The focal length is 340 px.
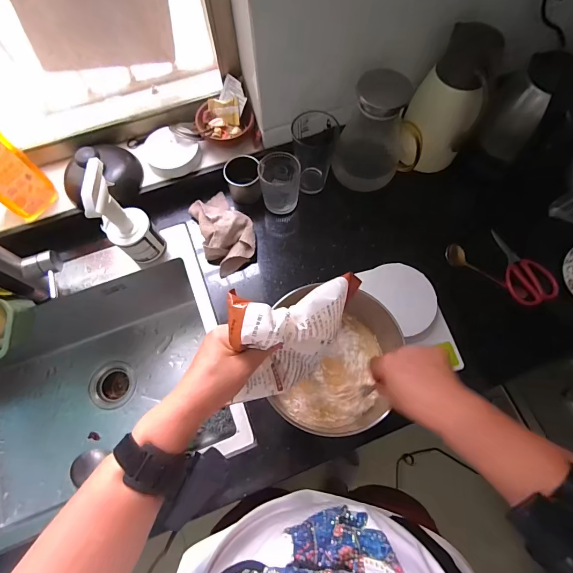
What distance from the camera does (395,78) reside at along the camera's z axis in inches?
21.60

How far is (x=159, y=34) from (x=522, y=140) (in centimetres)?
69.3

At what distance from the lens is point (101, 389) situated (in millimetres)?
793

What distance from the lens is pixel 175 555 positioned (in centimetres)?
46.9

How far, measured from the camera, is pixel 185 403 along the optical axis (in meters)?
0.31

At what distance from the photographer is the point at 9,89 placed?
723mm

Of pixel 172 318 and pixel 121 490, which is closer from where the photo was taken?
pixel 121 490

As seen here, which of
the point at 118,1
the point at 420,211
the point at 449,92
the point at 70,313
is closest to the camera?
the point at 118,1

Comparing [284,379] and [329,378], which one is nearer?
[284,379]

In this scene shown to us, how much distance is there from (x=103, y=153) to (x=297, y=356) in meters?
0.55

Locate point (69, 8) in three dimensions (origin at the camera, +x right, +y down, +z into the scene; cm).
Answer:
(-31.9, -40.8, 49.5)

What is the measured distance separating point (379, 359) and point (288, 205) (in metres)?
0.41

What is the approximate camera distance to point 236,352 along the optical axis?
0.34m

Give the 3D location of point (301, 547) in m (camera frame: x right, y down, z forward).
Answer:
(0.014, 0.251, 0.324)

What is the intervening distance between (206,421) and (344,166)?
612mm

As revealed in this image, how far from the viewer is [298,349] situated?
0.40m

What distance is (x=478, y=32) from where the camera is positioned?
20.75 inches

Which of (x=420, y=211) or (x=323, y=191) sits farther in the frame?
(x=420, y=211)

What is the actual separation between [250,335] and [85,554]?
8.35 inches

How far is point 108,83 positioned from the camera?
0.80m

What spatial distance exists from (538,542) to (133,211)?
2.172 ft

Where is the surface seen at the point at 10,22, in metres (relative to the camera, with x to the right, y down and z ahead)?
(-0.530, -0.507, 0.648)

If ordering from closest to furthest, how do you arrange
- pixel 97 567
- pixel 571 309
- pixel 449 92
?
pixel 97 567
pixel 449 92
pixel 571 309
